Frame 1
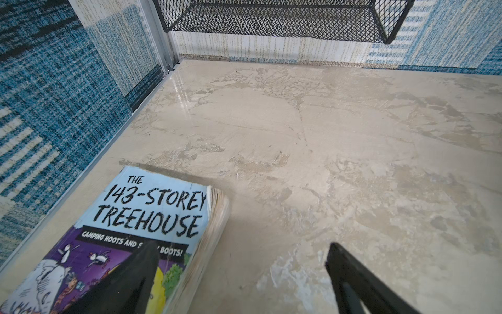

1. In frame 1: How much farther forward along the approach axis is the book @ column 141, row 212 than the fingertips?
About 5.7 cm along the axis.
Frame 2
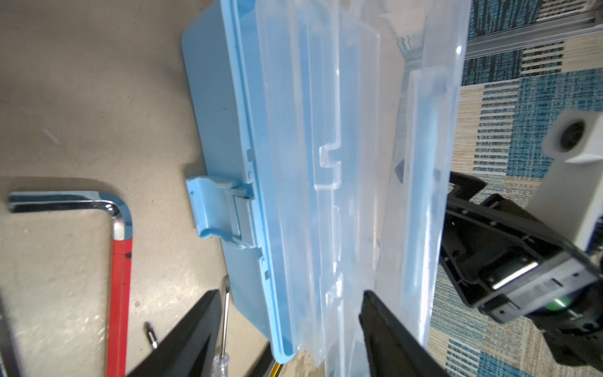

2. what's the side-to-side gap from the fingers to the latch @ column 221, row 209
4.9 cm left, more or less.
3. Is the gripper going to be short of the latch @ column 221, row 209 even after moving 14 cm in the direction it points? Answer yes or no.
No.
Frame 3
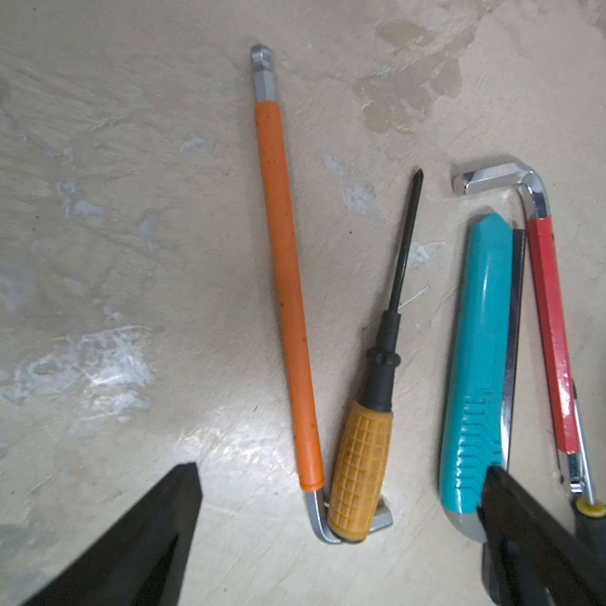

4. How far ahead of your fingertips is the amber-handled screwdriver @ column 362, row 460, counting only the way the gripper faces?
3.9 cm in the pointing direction.
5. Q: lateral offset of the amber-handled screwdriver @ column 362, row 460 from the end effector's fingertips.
About 1.2 cm right.
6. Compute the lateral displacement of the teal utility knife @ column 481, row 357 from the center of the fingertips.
I'd say 7.3 cm right.
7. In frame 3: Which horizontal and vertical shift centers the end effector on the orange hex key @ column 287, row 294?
About 2.0 cm left and 2.3 cm up.
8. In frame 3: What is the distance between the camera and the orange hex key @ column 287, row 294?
The camera is 14.4 cm from the orange hex key @ column 287, row 294.
